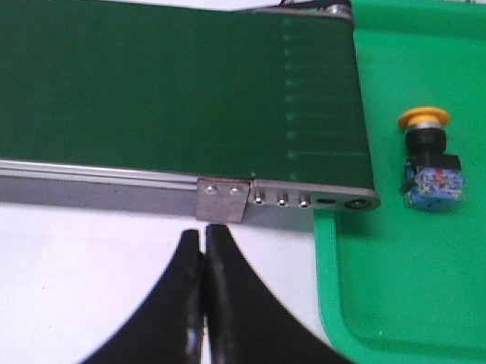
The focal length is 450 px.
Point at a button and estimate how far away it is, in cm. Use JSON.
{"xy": [430, 159], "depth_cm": 31.9}
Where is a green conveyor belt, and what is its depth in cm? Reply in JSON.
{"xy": [131, 85], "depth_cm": 30.3}
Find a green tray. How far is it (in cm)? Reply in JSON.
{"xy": [426, 297], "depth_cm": 30.5}
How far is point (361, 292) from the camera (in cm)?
30.7
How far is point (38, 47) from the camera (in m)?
0.31
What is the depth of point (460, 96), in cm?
37.9
